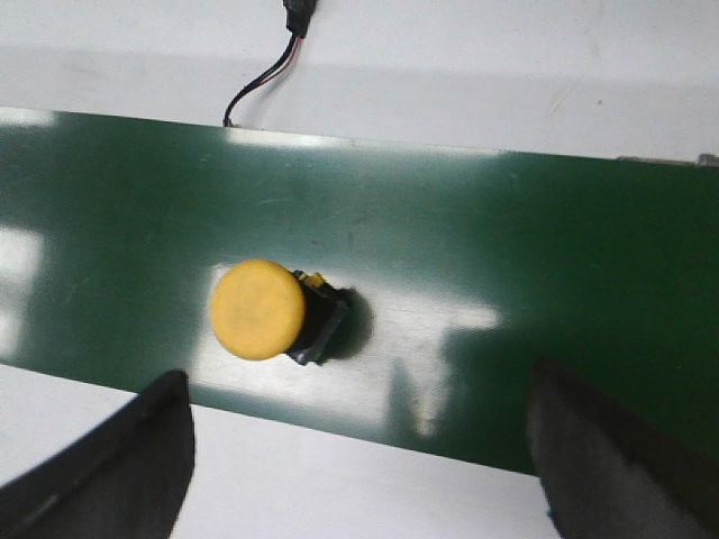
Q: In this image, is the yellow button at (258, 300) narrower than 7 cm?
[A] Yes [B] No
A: [A]
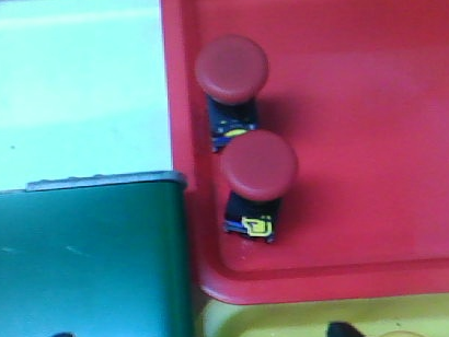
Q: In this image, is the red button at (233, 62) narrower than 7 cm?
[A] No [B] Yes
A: [B]
